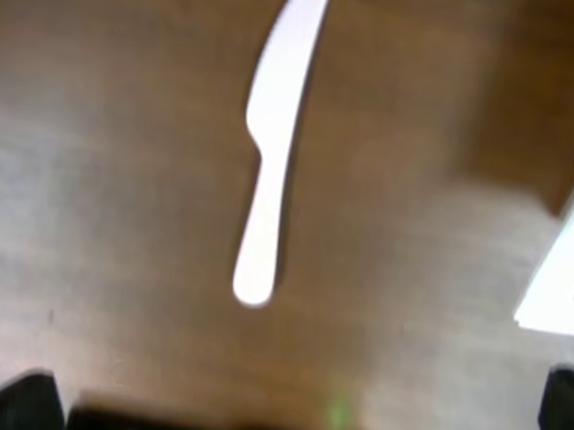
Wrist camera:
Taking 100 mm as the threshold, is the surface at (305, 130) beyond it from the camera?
Yes.
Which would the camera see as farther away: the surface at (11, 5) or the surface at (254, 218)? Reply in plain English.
The surface at (254, 218).
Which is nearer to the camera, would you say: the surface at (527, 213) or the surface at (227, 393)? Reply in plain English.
Pretty sure it's the surface at (527, 213).
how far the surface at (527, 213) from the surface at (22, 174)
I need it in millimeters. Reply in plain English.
The distance is about 256 mm.
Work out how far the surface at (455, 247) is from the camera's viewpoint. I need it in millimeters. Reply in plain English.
Somewhere near 263 mm.
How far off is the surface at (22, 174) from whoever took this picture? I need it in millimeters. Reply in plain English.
263 mm.
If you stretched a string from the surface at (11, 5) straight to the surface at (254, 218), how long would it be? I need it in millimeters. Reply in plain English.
142 mm
